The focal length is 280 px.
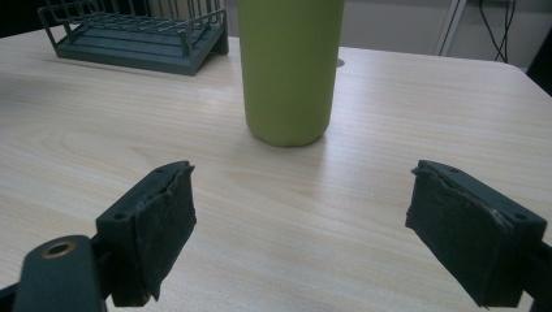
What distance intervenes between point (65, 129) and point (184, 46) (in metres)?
0.169

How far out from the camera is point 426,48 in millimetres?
1413

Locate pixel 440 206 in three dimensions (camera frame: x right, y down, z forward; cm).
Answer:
(4.8, 1.4, 8.1)

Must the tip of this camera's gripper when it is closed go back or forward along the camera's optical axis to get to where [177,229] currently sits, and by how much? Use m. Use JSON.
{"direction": "back", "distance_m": 0.028}

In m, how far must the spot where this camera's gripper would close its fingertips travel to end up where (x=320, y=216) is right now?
0.067

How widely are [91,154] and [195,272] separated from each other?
142 mm

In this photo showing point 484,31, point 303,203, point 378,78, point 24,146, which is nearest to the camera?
point 303,203

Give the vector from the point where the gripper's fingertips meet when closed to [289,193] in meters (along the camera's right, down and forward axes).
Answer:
(0.000, 0.018, 0.073)

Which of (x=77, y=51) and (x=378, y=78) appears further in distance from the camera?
(x=77, y=51)

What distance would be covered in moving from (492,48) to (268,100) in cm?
155.9

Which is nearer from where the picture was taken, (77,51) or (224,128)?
(224,128)

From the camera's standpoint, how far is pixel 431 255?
0.149 metres

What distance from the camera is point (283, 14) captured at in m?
0.165

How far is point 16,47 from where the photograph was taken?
438 millimetres

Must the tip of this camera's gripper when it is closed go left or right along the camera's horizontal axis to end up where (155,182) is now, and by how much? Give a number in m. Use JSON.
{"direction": "left", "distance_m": 0.042}

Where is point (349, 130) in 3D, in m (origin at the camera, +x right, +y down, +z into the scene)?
(0.065, -0.022, 0.249)

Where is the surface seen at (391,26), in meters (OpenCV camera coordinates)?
(0.576, -0.645, 1.402)

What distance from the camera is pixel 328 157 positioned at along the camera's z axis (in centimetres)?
21.7

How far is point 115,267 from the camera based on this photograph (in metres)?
0.064

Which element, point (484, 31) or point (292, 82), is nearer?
point (292, 82)

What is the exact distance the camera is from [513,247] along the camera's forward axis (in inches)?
2.45

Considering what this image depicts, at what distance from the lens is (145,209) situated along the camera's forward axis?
0.066 m

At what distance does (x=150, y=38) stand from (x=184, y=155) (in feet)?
0.835

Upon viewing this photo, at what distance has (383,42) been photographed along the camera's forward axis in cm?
145.5

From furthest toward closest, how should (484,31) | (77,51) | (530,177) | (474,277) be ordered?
(484,31), (77,51), (530,177), (474,277)

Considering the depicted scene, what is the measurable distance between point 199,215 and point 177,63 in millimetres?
242

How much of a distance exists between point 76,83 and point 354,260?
355mm
